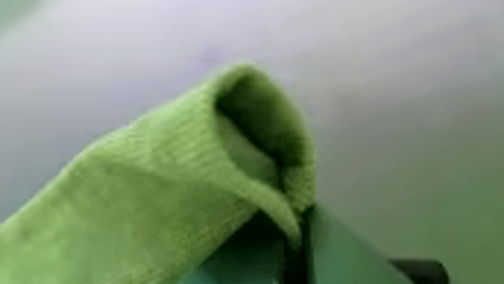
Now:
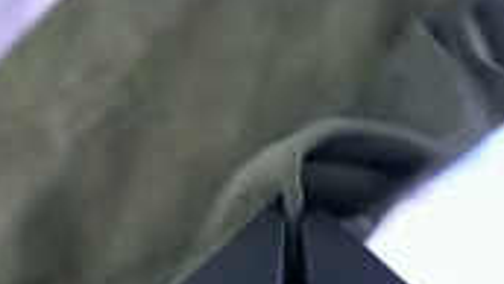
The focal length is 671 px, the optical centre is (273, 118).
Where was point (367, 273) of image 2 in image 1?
on the gripper
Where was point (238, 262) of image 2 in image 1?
on the gripper
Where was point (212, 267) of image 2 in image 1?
on the gripper
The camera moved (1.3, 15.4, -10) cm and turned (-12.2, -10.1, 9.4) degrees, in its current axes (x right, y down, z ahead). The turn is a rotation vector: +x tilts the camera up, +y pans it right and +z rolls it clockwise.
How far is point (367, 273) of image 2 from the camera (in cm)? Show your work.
In image 1: it moves with the camera, so can't triangulate
Depth ≈ 12.1 cm
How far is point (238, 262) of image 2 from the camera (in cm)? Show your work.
In image 1: it moves with the camera, so can't triangulate
Depth ≈ 12.6 cm
